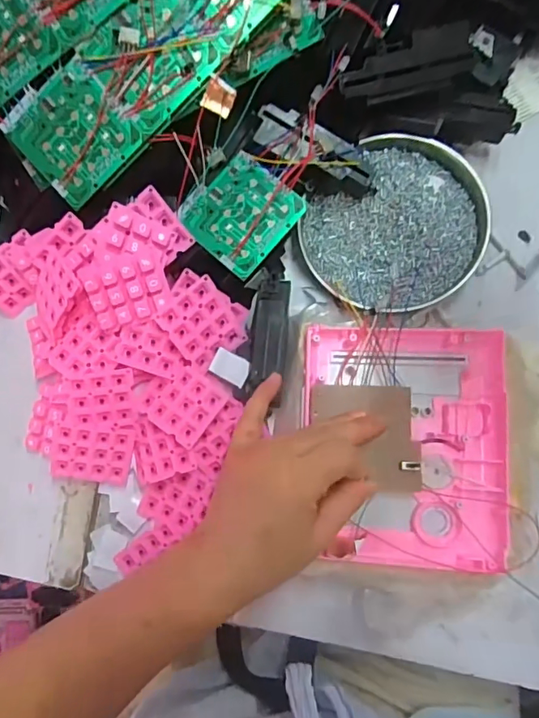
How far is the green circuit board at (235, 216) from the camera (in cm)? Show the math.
Edge pixels: (273, 174), (206, 251)
True span ≈ 7.5 cm
Span in pixels = √((273 − 206)² + (251 − 174)²) = 102 px
Focal length ≈ 480 px
Depth = focal length × true span / span in pixels = 480 × 7.5 / 102 = 35.3 cm
